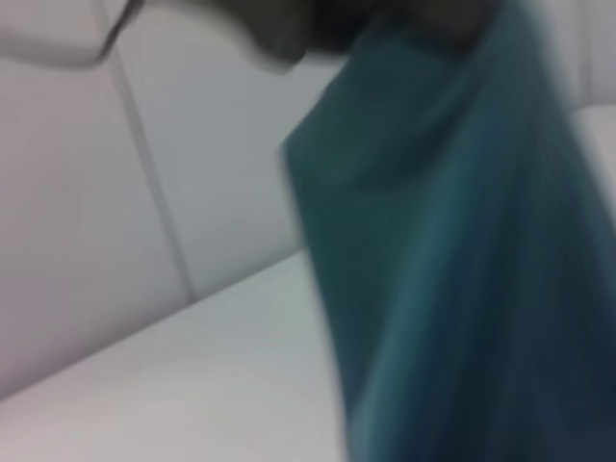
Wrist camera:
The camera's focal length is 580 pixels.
the point at column 201, row 381 distance to camera: 488 mm
the point at column 558, row 59 distance to camera: 965 mm
the point at column 111, row 333 distance to camera: 611 mm
the point at column 190, row 419 distance to camera: 440 mm
